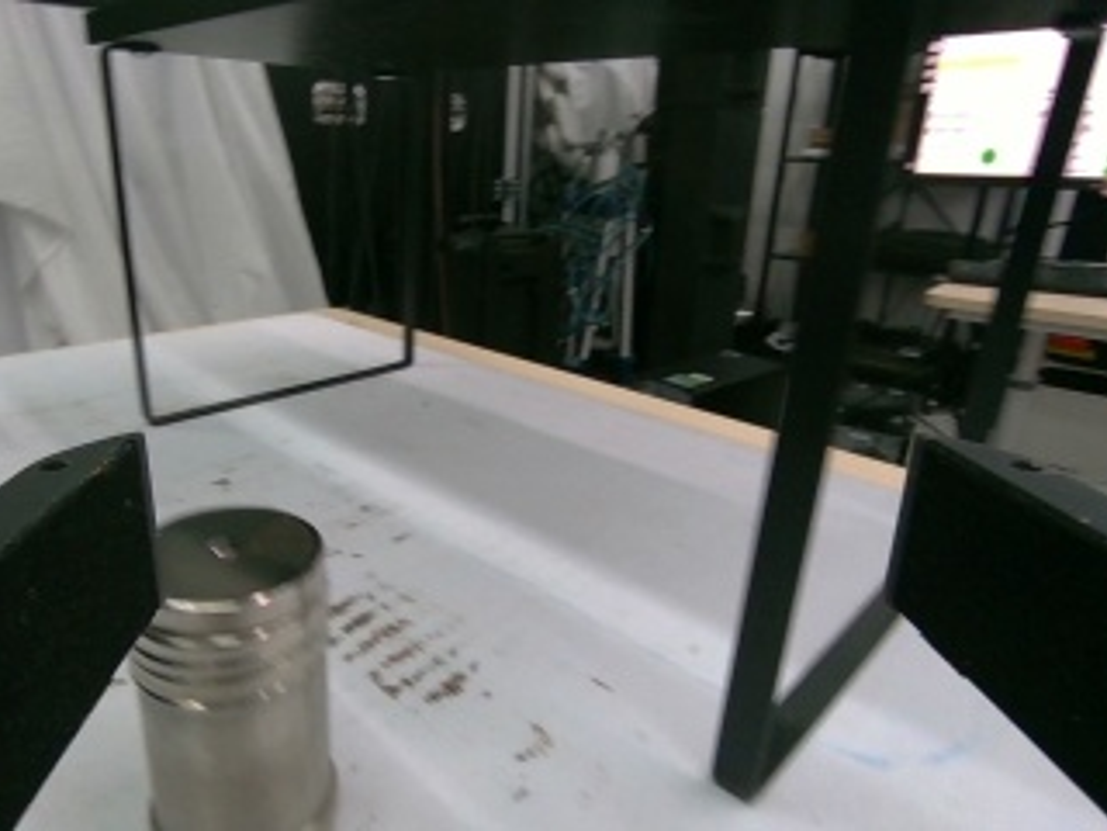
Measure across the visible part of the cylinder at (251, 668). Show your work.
Physical span ~ 3.8 cm
Endpoints: (129, 673), (326, 666)
Span in the image = sqrt((326 - 129)**2 + (673 - 666)**2) = 197 px
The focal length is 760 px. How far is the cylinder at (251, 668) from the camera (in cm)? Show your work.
Depth = focal length * physical span / span in the image = 760 * 3.8 / 197 = 14.7 cm
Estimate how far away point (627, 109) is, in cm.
275.8
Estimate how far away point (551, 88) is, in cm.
271.1
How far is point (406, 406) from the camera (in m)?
0.480
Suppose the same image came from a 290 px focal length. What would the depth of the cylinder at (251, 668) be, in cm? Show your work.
Depth = focal length * physical span / span in the image = 290 * 3.8 / 197 = 5.6 cm
